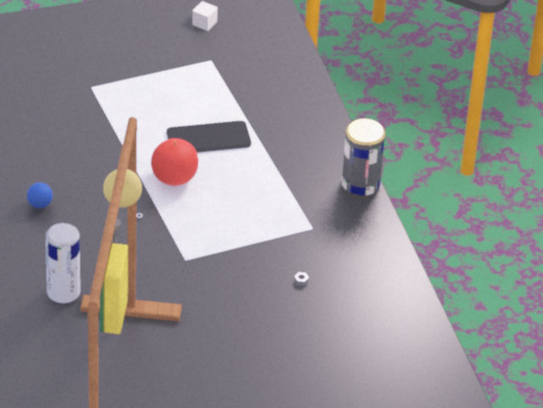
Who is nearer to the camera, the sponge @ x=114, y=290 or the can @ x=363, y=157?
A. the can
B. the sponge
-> B
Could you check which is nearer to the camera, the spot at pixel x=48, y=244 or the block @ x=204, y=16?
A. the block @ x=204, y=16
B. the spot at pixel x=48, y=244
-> B
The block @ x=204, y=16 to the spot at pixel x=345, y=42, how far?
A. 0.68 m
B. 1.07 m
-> B
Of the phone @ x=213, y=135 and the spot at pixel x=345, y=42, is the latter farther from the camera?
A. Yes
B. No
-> A
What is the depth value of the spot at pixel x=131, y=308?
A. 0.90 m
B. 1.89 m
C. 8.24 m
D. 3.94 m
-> D
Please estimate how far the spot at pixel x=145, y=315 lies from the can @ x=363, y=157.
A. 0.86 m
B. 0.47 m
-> B
